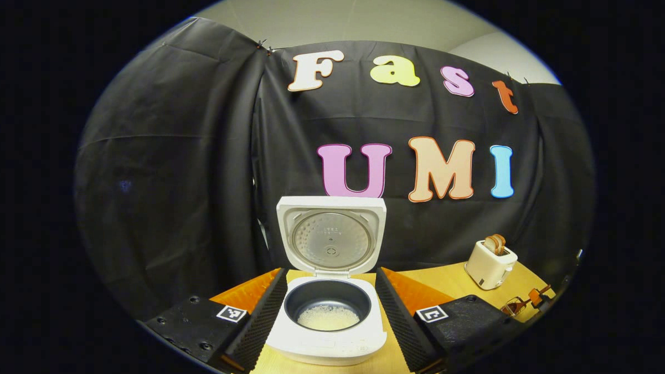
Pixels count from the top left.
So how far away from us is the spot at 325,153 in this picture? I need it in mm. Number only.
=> 709
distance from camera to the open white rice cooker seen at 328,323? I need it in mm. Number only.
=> 327
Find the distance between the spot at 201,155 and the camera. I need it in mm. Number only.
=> 448
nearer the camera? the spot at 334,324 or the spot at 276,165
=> spot at 334,324
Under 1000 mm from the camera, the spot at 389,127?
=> Yes
